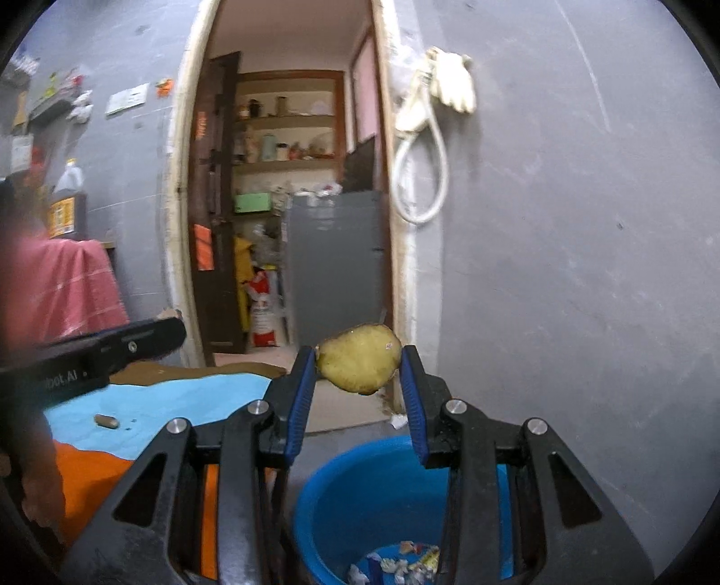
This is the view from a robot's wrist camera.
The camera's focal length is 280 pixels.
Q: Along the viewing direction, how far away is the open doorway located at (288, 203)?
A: About 1.080 metres.
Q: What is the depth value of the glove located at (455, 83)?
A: About 0.521 metres.
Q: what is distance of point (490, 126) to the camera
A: About 0.537 metres.
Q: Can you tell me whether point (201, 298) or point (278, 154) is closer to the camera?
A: Point (201, 298).
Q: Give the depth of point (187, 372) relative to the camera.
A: About 0.330 metres.
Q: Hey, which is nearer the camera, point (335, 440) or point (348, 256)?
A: Point (335, 440).
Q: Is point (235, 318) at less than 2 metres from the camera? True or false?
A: True.
